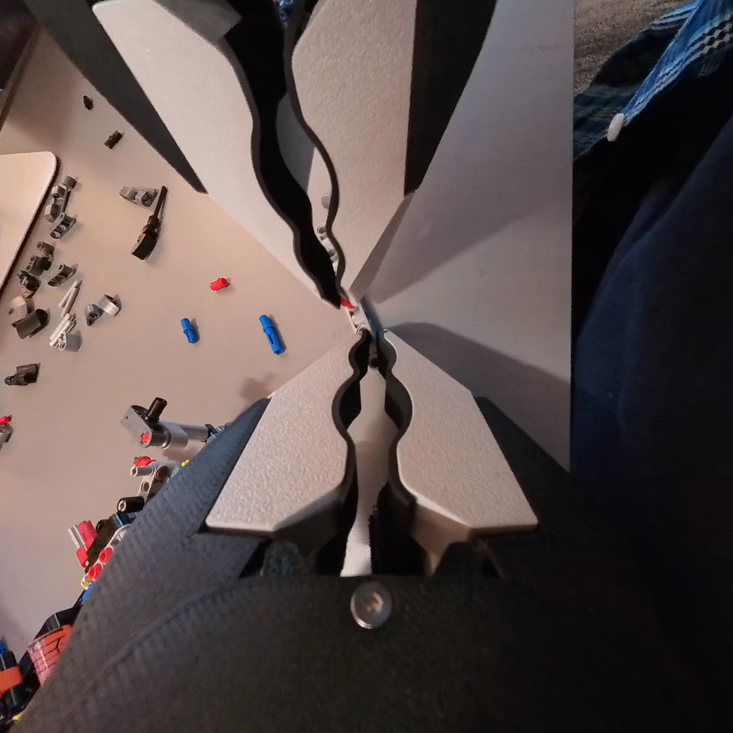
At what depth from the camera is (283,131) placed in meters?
0.11

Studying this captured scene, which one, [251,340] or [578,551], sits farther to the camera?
[251,340]

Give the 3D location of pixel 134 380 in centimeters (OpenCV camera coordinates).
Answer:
(-14.6, 0.9, 21.6)

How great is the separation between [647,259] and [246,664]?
14.5 cm

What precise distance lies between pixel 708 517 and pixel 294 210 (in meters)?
0.14

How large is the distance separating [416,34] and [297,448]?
0.09 m

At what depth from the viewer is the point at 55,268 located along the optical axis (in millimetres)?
285

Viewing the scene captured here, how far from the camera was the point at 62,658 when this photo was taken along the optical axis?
48mm

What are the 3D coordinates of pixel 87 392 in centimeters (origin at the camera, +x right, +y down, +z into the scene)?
(-18.6, 1.8, 23.1)

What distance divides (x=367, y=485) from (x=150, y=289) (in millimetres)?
199

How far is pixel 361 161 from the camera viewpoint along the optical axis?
0.09 m

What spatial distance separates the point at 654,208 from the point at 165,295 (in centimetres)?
25.7

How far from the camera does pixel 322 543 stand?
73 millimetres

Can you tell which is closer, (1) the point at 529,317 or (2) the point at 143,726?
(2) the point at 143,726

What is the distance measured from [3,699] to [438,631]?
205mm

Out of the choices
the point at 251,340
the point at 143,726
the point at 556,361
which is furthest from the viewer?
the point at 251,340

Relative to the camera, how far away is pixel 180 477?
0.07m

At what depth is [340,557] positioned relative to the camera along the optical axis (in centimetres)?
14.1

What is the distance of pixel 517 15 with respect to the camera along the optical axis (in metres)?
0.17

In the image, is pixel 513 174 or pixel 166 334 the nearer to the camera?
pixel 513 174

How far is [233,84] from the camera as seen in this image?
7.5 centimetres

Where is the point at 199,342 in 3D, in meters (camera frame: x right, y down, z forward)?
(-0.099, -0.014, 0.204)

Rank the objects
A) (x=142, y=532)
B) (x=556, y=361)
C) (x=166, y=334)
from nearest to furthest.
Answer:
(x=142, y=532) → (x=556, y=361) → (x=166, y=334)
